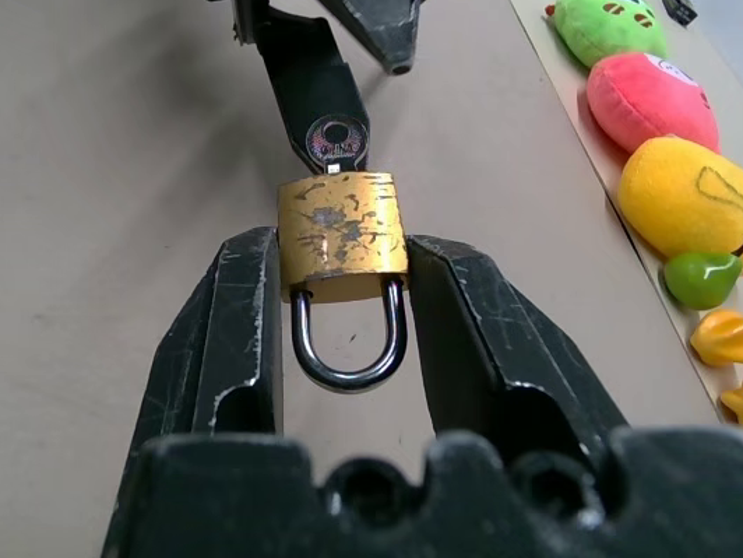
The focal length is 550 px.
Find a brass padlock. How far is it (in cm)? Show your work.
Location: (341, 237)
Endpoints: (337, 174), (353, 390)
Size in the image = sqrt((353 - 337)^2 + (390 - 174)^2) = 217 px
Actual size ≈ 4.2 cm
Depth = focal length * actual size / size in the image = 550 * 4.2 / 217 = 10.6 cm
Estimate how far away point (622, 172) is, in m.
0.306
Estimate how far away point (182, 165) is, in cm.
19.1
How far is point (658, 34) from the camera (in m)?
0.379
